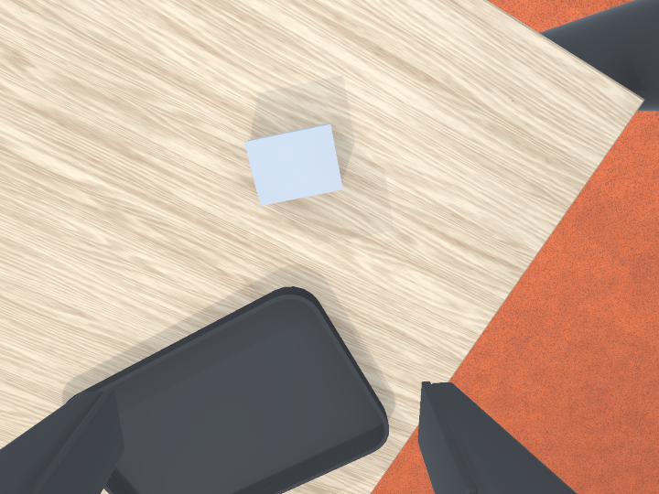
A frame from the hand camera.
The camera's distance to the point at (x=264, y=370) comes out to 37.5 cm.
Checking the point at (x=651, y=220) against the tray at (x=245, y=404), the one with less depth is the tray at (x=245, y=404).
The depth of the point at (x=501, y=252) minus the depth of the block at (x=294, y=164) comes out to 4.8 cm.
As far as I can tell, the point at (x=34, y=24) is 29.2 cm from the camera.
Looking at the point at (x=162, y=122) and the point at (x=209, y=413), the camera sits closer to the point at (x=162, y=122).
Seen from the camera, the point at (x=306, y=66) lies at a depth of 30.4 cm.
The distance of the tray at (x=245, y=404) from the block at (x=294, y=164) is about 22.1 cm.
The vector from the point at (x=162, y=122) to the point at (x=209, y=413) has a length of 25.0 cm.
